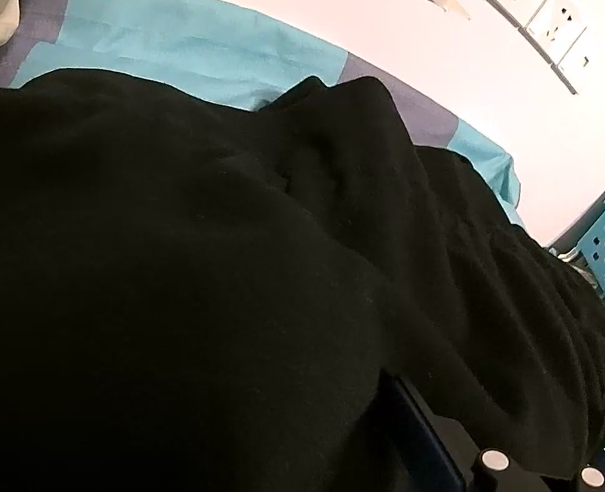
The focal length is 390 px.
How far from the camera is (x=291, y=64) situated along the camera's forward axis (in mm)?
320

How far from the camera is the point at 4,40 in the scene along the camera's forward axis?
5.42 inches

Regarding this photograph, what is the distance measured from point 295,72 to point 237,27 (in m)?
0.067

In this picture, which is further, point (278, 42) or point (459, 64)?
point (459, 64)

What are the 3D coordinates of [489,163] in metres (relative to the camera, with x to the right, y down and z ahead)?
(0.258, -0.117, 0.475)

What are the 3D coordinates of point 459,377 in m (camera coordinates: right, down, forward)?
(0.056, 0.044, 0.120)

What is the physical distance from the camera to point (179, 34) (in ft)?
0.887

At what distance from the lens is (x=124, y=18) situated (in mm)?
245

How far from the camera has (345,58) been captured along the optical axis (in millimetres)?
337

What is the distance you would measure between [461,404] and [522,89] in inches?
17.79

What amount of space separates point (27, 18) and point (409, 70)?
365 millimetres

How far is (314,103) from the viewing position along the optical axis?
198 mm

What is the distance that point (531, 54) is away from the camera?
36.4cm

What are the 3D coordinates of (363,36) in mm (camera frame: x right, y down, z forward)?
(65, -205, 333)

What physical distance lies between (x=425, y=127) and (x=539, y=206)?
0.371 m

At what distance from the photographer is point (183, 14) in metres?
0.263

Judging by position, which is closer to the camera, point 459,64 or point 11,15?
point 11,15

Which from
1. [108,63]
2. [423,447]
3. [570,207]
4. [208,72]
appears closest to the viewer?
[423,447]

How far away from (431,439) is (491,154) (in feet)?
1.579

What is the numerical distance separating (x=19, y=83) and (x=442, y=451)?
25.8 centimetres

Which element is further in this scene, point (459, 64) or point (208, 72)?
point (459, 64)

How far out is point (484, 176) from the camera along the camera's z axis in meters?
0.482

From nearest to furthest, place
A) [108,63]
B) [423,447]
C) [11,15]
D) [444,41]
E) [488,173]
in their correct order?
1. [423,447]
2. [11,15]
3. [108,63]
4. [444,41]
5. [488,173]
